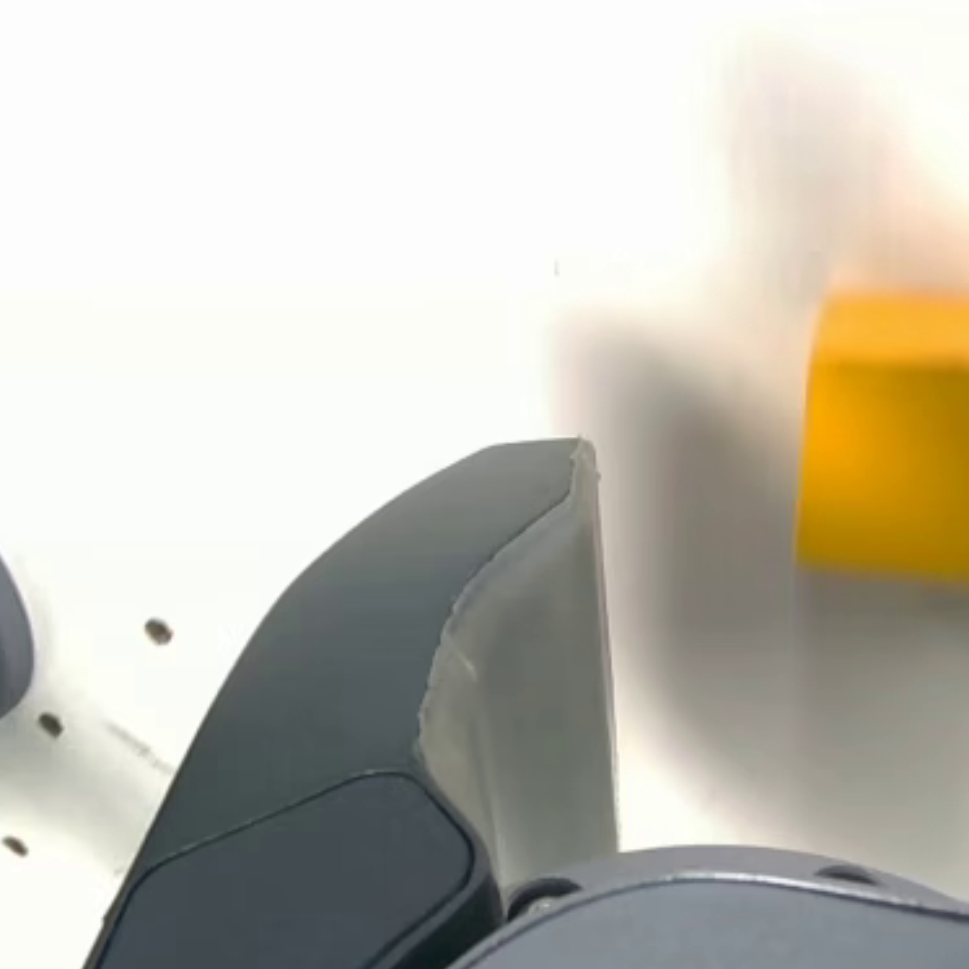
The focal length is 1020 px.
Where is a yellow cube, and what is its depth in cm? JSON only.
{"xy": [939, 392], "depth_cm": 16.3}
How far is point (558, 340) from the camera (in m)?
0.217
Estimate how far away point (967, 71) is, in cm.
17.4
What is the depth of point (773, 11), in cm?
17.8
